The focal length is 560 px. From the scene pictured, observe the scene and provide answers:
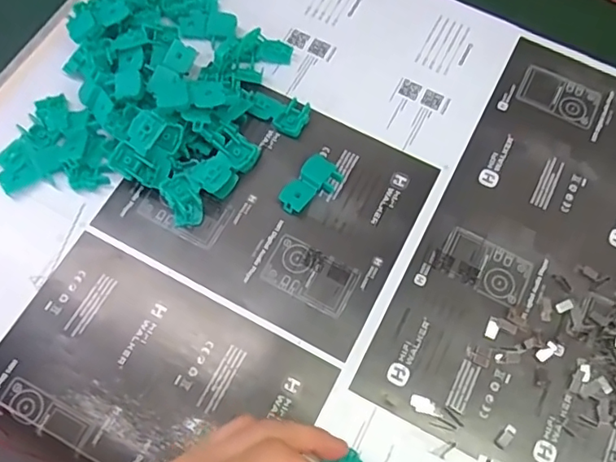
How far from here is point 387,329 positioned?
1.106 ft

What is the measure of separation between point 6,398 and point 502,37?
40.8 cm

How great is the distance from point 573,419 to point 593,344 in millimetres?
47

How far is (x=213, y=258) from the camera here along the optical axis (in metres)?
0.350

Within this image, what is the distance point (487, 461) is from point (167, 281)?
8.36 inches

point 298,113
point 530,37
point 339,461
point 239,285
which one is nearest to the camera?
point 339,461

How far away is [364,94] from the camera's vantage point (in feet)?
1.302

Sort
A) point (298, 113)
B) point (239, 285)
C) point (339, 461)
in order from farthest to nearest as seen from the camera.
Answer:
point (298, 113), point (239, 285), point (339, 461)

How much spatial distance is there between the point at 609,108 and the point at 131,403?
1.230 feet

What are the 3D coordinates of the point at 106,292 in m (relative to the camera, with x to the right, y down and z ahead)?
(-0.122, 0.037, 0.339)

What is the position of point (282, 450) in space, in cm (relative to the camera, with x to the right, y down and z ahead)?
(-1.2, 10.4, 26.5)

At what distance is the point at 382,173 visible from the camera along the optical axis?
0.376m

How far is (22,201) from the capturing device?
44.7cm

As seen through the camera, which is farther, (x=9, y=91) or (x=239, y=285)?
(x=9, y=91)

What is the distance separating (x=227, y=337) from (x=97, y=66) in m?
0.198

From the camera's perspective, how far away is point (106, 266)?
1.131 ft

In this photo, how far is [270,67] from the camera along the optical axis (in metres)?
0.401

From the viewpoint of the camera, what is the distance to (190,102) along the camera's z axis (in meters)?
0.354

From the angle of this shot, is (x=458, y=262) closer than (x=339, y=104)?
Yes

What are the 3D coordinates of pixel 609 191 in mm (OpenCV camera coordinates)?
(203, -27, 375)

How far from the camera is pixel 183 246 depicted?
35.3cm

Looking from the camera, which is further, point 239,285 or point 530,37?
point 530,37

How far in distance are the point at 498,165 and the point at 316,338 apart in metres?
0.172
